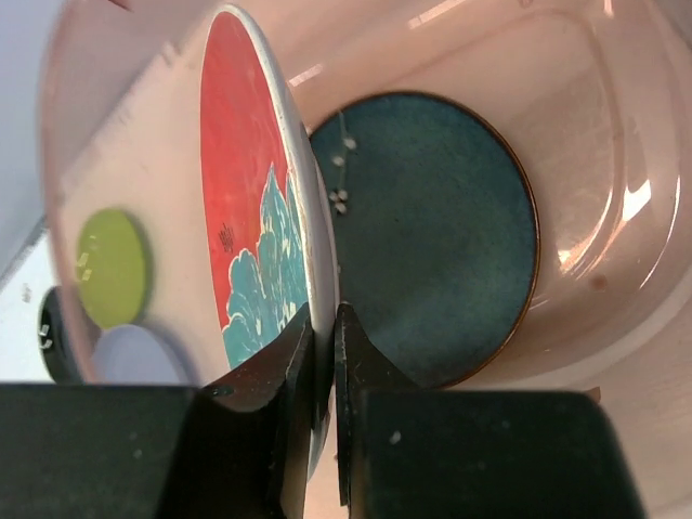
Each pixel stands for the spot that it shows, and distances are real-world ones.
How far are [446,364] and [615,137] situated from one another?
17.0 centimetres

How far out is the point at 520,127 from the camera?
0.272 m

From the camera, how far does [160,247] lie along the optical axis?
485 mm

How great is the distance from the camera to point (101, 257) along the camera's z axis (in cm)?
53.1

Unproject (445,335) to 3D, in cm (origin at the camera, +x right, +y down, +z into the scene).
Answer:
(6.6, 5.0, 27.9)

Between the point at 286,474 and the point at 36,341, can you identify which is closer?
the point at 286,474

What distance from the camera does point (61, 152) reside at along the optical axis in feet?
1.900

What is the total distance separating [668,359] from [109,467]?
11.28 inches

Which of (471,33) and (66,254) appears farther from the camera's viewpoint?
(66,254)

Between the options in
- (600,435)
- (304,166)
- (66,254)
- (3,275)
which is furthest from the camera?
(3,275)

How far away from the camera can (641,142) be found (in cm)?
23.8

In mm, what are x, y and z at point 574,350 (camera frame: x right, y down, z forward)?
(141, 56, 259)

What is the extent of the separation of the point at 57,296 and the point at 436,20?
603 mm

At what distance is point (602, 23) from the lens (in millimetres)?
247

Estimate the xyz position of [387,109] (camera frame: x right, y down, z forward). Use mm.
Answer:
(28, -103, 293)

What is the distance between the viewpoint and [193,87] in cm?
44.7

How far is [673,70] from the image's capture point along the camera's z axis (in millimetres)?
229

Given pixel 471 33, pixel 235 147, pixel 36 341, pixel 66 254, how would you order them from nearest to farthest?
pixel 235 147 → pixel 471 33 → pixel 66 254 → pixel 36 341

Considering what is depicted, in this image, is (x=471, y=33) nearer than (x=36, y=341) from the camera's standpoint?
Yes

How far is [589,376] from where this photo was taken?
0.837ft

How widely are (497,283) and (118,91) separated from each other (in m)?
0.512

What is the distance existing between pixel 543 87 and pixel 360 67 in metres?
0.140

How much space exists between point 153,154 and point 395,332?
1.189 feet
